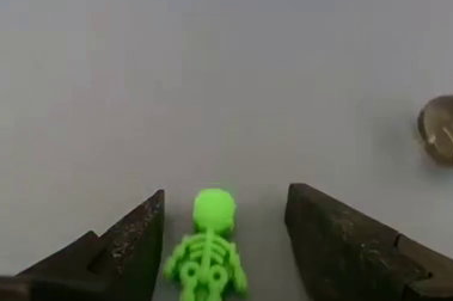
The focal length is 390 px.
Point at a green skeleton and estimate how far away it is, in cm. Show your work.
Pixel: (203, 262)
Edge pixels: (163, 271), (239, 259)
Apparent span = √((239 - 163)² + (271 - 259)²) = 77 px
Physical span ≈ 1.8 cm
Distance = focal length × physical span / apparent span = 390 × 1.8 / 77 = 9.1 cm
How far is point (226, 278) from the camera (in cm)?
8.7
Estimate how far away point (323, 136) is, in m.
0.12
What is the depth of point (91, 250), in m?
0.07
